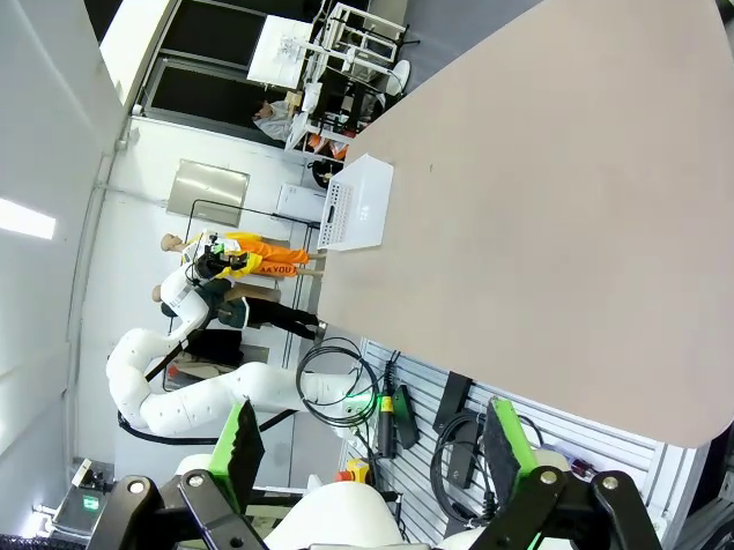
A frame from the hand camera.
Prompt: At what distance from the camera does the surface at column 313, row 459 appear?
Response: 3.60 meters

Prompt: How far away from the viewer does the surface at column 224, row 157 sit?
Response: 4.30 meters

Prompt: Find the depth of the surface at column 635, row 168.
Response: 0.37 meters

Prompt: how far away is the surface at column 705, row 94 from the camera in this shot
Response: 0.29 meters

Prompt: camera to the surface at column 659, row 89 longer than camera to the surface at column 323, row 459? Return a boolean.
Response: False

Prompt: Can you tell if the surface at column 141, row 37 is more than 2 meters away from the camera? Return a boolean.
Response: True

